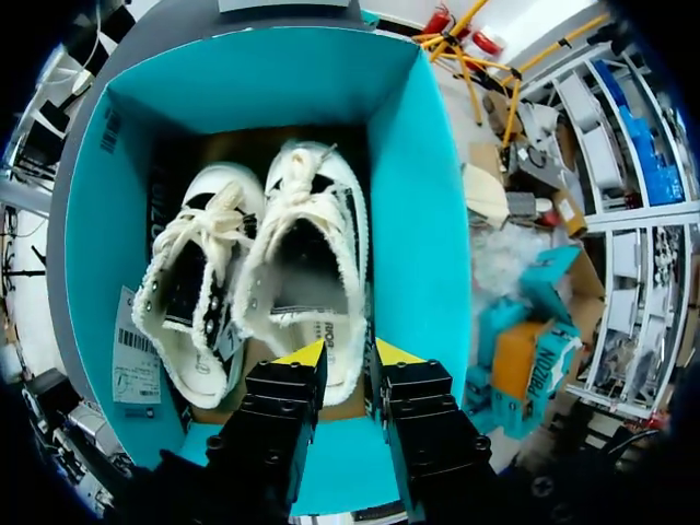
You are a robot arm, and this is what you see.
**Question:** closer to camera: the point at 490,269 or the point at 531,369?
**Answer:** Weighing the point at 490,269 against the point at 531,369 for camera distance, the nearer is the point at 531,369.

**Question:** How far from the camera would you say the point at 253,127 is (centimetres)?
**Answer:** The camera is separated from the point at 253,127 by 22.9 cm.

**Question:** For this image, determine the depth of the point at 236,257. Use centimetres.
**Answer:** The camera is separated from the point at 236,257 by 17.9 cm.

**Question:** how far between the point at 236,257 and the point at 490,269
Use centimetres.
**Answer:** The 3D distance between the point at 236,257 and the point at 490,269 comes to 120.5 cm.

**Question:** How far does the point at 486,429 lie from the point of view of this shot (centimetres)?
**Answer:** The camera sees the point at 486,429 at a depth of 107.4 cm.

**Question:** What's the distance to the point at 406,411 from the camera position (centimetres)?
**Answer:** The point at 406,411 lies at roughly 6.9 cm from the camera.

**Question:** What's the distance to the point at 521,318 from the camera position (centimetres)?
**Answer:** The point at 521,318 sits 102.4 cm from the camera.

